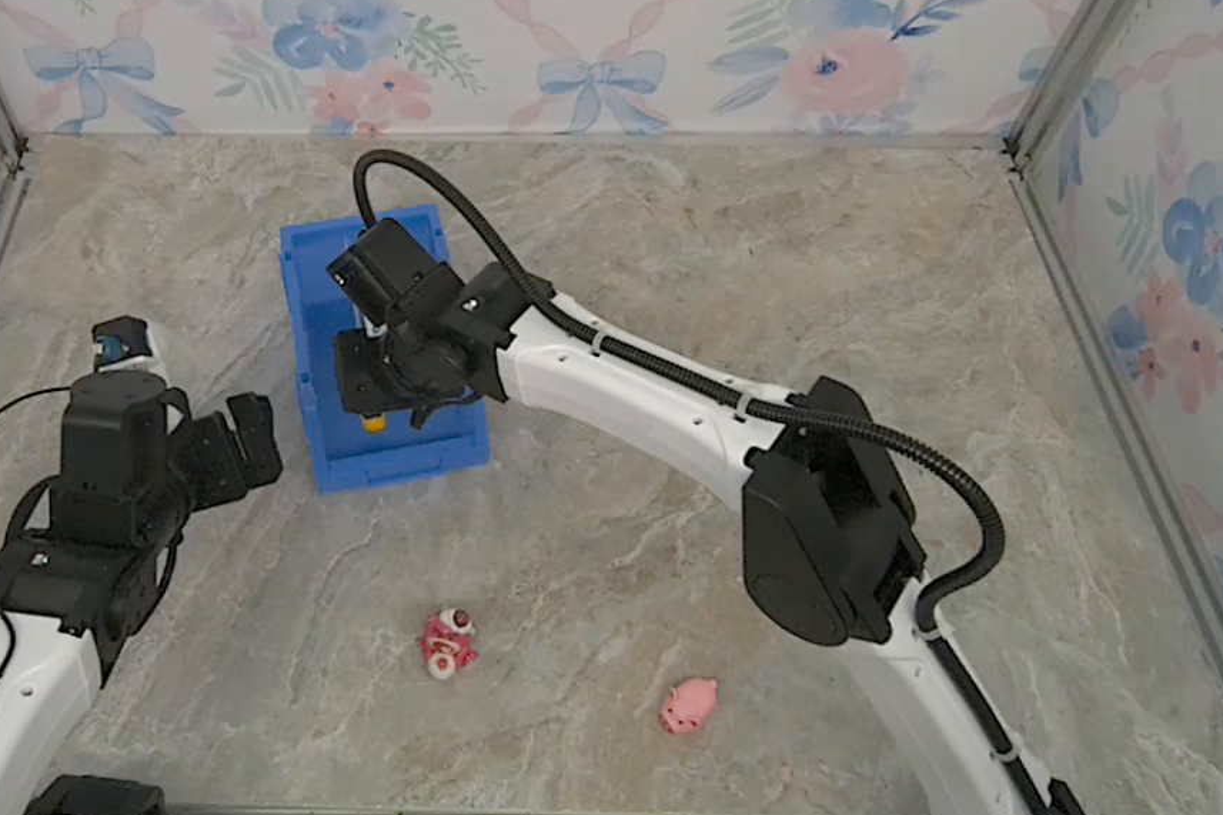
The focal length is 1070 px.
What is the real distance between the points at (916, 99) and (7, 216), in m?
1.040
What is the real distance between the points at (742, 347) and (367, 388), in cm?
41.8
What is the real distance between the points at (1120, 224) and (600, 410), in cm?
75.8
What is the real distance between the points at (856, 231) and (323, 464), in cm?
63.1
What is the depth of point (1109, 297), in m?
1.115
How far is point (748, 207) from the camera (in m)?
1.170
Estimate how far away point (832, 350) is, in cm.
105.1
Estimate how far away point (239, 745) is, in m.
0.827
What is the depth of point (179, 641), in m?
0.875
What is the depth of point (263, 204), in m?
1.173
